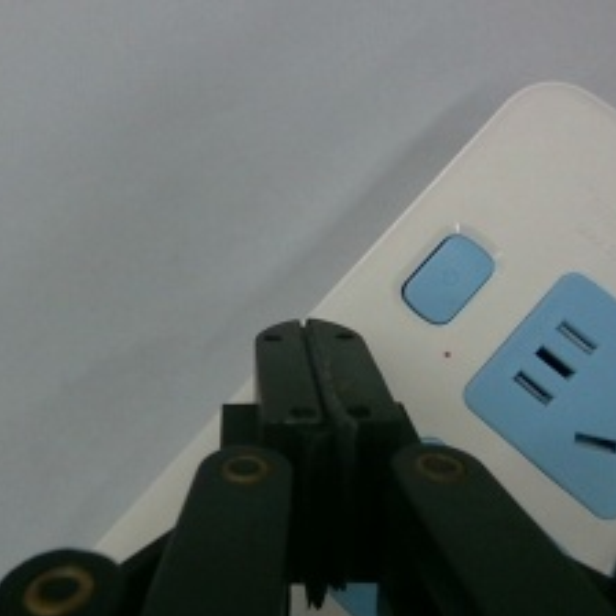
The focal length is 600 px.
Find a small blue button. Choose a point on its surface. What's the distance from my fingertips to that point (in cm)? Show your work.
Where the fingertips would meet: at (306, 370), depth ≈ 11.4 cm
Small blue button: at (455, 268), depth ≈ 11.8 cm
Forward = object depth - fingertip depth = 11.8 - 11.4 = 0.4 cm
Right of the fingertips ≈ 3.0 cm
Down from the fingertips ≈ -2.0 cm
Distance = √(forward² + right² + down²) = √(0.4² + 3.0² + (-2.0)²) = 3.6 cm
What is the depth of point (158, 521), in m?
0.112
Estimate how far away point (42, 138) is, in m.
0.168
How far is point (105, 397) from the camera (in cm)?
15.1
